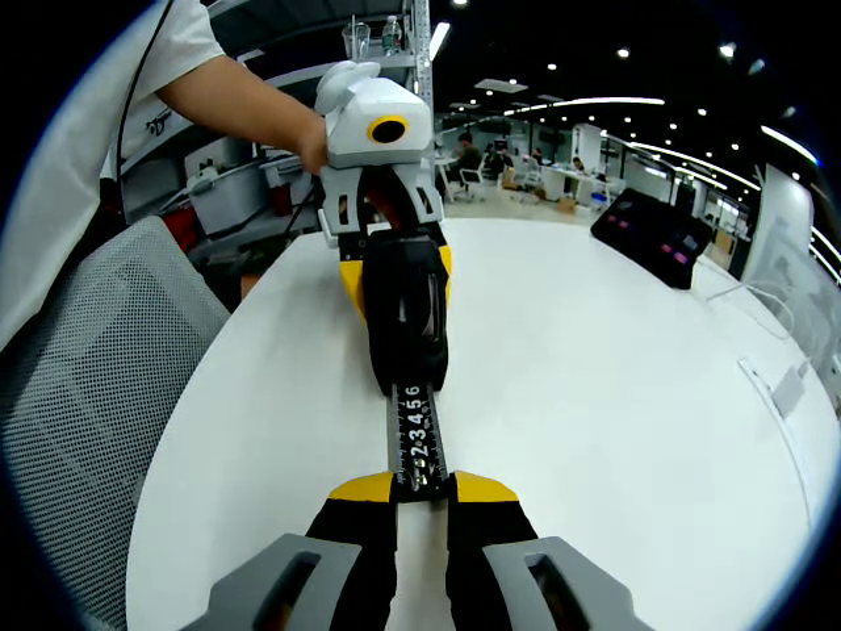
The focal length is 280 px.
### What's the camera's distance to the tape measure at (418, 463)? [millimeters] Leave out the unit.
117

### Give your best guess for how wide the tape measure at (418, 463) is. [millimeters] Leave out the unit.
23

